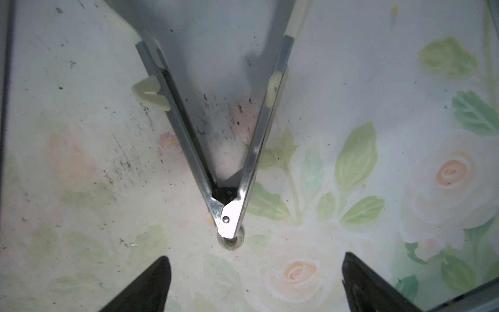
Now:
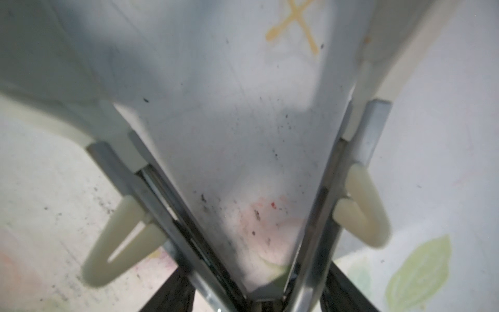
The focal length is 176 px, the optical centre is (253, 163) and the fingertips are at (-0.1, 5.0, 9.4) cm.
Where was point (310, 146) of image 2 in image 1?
[270, 56]
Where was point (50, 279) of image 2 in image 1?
[103, 165]
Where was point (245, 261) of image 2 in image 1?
[233, 146]
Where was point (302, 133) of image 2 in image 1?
[265, 48]
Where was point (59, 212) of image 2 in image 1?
[114, 110]
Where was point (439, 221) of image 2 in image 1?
[361, 111]
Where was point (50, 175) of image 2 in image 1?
[111, 83]
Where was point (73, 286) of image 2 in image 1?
[117, 171]
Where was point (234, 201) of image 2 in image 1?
[224, 98]
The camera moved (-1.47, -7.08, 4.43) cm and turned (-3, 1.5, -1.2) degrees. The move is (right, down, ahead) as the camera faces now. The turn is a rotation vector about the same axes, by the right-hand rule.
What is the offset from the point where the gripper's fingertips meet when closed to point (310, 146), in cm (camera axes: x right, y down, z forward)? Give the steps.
In image 1: (270, 56)
Lens distortion: small, but non-square pixels can throw off triangulation
Depth by eye ≈ 7.9 cm
Right of the camera = (x − centre x) × depth / focal length = (310 − 253) × 7.9 / 176 = 2.6 cm
Down from the camera = (y − centre y) × depth / focal length = (146 − 163) × 7.9 / 176 = -0.8 cm
Offset = (right, down, depth) − fingertips = (2.6, -0.8, 7.9) − (-0.1, 5.0, 9.4) = (2.7, -5.8, -1.5) cm
Between the fingers? no
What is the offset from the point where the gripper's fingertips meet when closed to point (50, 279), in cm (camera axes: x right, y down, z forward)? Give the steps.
In image 1: (103, 165)
Lens distortion: small
Corrected for the turn = (103, 165) rotated by (3, -1.5, 1.2) degrees = (95, 152)
Disparity in y = 152 − 279 = -127 px
Pixels from centre = 152 − 163 = -11 px
Depth = (focal length × move down − pixels from centre × move ahead) / disparity = (176 × (-7.08) − (-11) × 4.43) / (-127) = (-1246.08 − (-48.73)) / (-127) = -1197.35 / (-127) = 9.4 cm
Right of the camera ≈ -10.9 cm
Down from the camera ≈ 5.8 cm
Offset = (right, down, depth) − fingertips = (-10.9, 5.8, 9.4) − (-0.1, 5.0, 9.4) = (-10.8, 0.8, 0.0) cm
Between the fingers? no
